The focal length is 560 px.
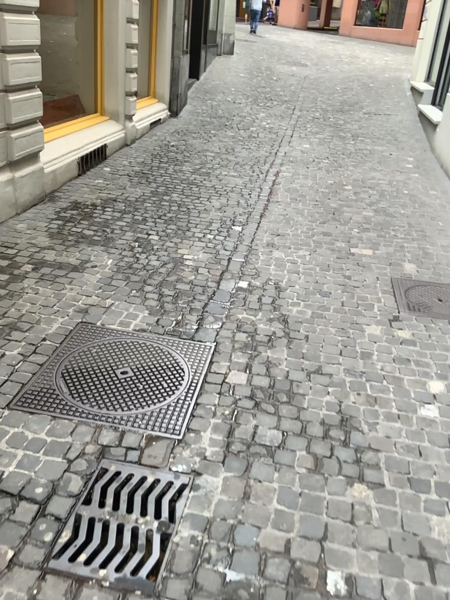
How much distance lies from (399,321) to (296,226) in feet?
5.49

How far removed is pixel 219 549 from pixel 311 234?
3.25 meters

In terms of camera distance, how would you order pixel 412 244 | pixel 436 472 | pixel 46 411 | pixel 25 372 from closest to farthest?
pixel 436 472
pixel 46 411
pixel 25 372
pixel 412 244

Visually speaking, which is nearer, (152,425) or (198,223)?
(152,425)

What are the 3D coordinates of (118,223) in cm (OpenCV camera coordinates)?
(-88, -63, 465)

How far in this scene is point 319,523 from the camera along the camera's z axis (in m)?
2.09

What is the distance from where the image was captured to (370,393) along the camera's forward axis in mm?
2843

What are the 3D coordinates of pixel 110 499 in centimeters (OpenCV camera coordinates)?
(-43, 75, 215)

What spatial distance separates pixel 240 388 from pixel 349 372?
610 millimetres

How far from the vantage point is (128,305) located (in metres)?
3.49

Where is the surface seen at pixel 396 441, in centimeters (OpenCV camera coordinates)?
(77, 63, 253)

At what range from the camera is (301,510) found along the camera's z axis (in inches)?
84.3

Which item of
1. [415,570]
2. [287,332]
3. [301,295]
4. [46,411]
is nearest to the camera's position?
[415,570]

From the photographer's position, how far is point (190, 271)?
3994mm

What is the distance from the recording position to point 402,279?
4093 mm

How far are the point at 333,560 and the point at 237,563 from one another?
1.08 feet

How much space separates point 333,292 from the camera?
151 inches

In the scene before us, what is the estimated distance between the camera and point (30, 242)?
13.8 ft

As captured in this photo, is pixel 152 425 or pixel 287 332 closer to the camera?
pixel 152 425

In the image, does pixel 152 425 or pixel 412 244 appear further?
pixel 412 244

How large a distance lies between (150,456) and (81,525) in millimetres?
398

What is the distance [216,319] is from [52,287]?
1.08 meters

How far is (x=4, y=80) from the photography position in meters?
4.21
